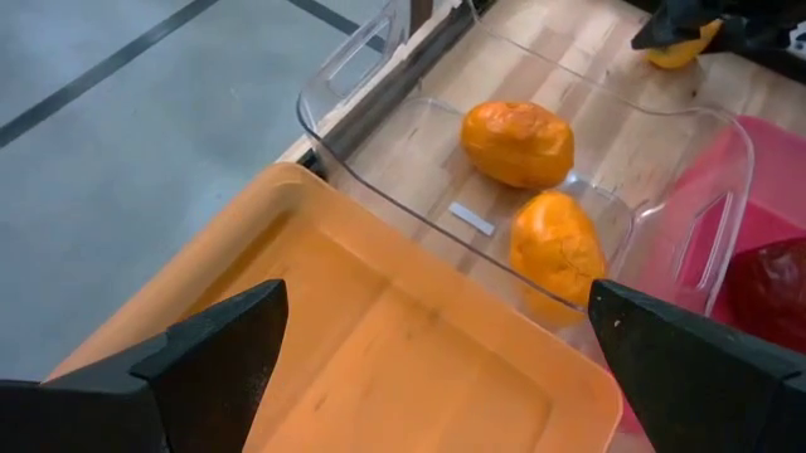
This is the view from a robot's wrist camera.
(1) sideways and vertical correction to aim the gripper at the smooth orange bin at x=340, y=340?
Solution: You'd go 5.6 centimetres to the left and 11.4 centimetres down.
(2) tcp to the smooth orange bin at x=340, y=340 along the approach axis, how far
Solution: Around 14.5 centimetres forward.
